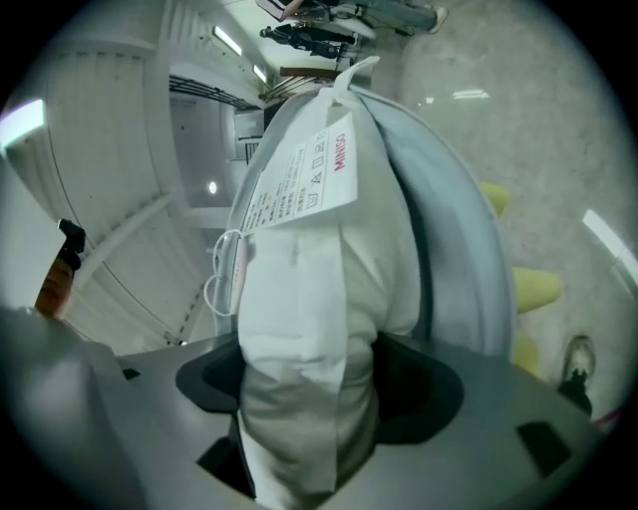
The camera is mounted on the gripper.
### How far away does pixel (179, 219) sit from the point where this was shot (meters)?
Approximately 1.840 m

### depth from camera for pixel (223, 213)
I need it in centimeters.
Approximately 194.1 cm

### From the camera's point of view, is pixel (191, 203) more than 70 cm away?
Yes

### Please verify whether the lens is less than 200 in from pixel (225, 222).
Yes

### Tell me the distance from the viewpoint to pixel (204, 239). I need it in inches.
Approximately 88.0 in

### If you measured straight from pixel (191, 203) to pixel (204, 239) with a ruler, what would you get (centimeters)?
Approximately 65.1 cm

